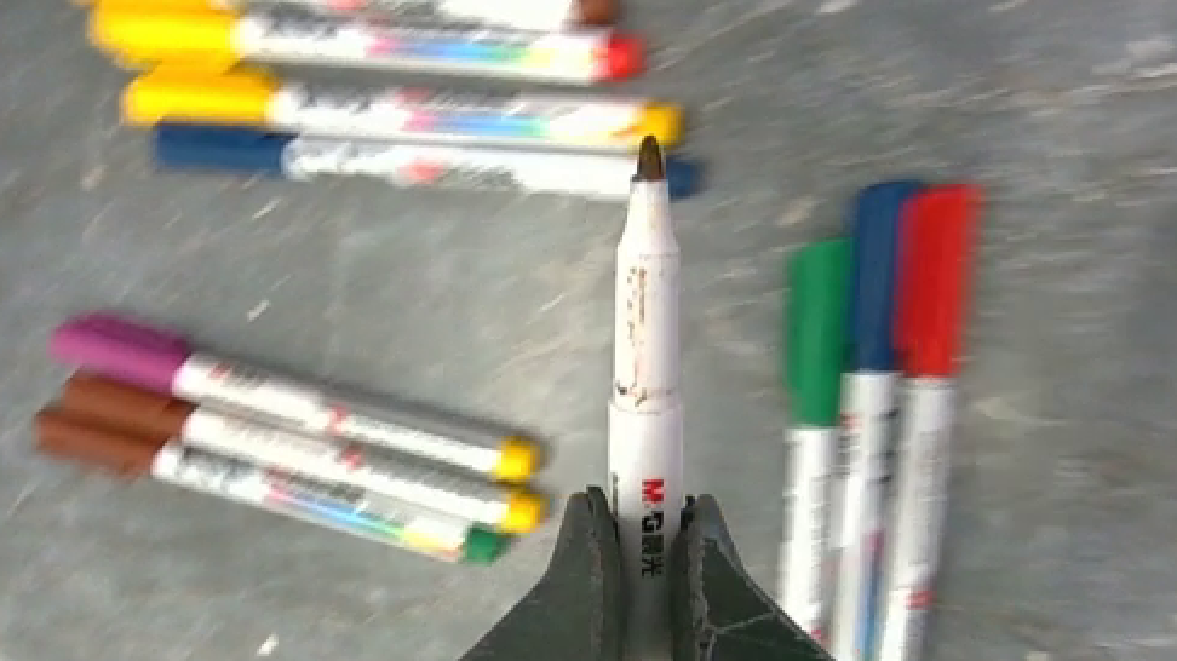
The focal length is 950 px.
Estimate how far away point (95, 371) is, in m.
0.259
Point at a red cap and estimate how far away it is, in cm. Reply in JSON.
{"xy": [938, 216], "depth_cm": 19.7}
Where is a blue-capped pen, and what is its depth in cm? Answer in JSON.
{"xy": [185, 144], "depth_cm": 23.6}
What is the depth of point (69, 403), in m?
0.260
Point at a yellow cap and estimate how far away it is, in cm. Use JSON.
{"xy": [233, 100], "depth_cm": 23.0}
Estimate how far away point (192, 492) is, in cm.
26.7
